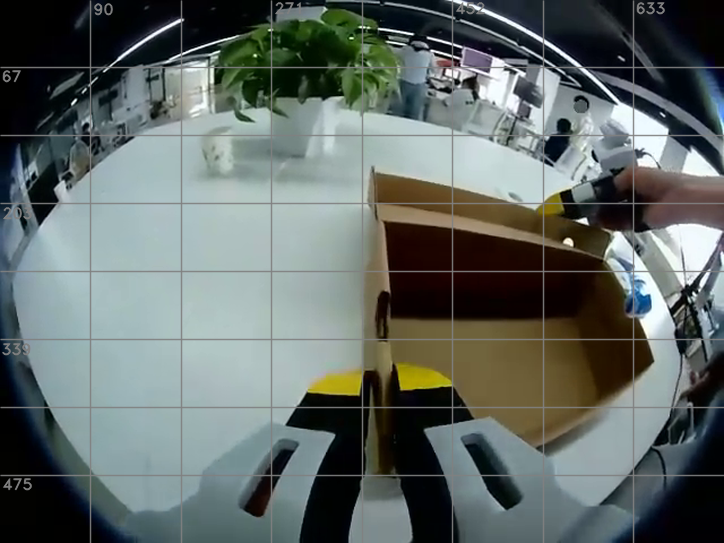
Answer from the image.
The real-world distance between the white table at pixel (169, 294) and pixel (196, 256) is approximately 6.0 cm.
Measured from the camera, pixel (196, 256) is 22.9 cm away.
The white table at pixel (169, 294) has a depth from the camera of 18.8 cm.
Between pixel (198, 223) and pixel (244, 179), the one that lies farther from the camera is pixel (244, 179).
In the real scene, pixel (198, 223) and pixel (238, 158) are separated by 22.7 cm, point to point.
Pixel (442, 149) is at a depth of 60.1 cm.
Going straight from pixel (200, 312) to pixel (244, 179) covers 26.5 cm.
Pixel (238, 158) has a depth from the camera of 41.7 cm.
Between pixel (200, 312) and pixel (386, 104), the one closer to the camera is pixel (200, 312).
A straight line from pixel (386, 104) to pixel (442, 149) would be 247.6 cm long.
